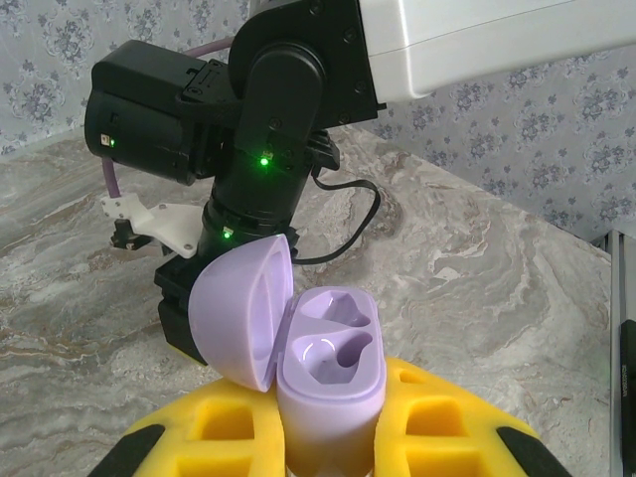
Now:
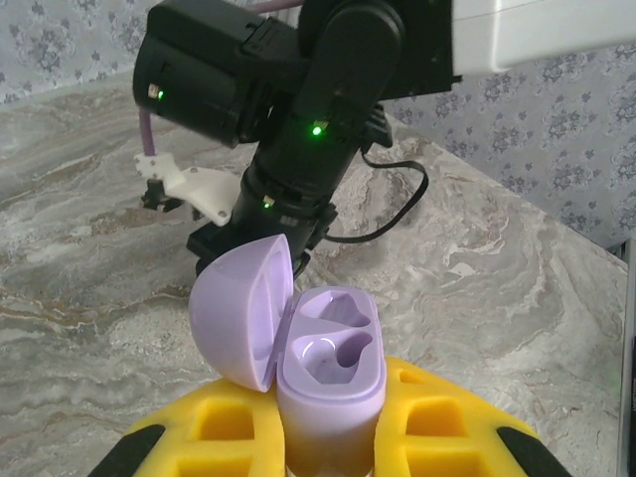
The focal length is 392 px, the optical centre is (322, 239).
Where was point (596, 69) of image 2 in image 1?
[558, 72]
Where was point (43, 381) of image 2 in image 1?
[50, 412]
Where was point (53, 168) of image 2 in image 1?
[50, 211]
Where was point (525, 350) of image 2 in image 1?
[513, 346]
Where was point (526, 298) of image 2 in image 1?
[511, 296]
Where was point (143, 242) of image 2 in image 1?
[138, 274]
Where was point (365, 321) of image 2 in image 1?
on the gripper
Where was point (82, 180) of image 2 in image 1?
[78, 220]
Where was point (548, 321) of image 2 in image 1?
[534, 316]
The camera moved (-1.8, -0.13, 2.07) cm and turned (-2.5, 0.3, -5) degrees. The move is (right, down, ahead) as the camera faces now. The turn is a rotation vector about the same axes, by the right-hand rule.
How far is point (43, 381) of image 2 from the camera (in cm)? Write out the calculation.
In image 1: (50, 412)
Lens distortion: small
With the camera's turn undone = (50, 412) rotated by (2.5, -0.3, 5) degrees = (38, 369)
Shift in y = 369 − 381 = -12 px
Pixels from centre = 369 − 239 = 130 px
Depth = (focal length × move down − pixels from centre × move ahead) / shift = (392 × (-0.13) − 130 × 2.07) / (-12) = (-50.96 − 269.1) / (-12) = -320.06 / (-12) = 26.7 cm
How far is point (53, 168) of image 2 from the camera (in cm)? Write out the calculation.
In image 1: (50, 211)
Lens distortion: small
With the camera's turn undone = (50, 211) rotated by (2.5, -0.3, 5) degrees = (50, 170)
Shift in x = 50 − 53 = -3 px, too small to triangulate
Depth by eye ≈ 39.1 cm
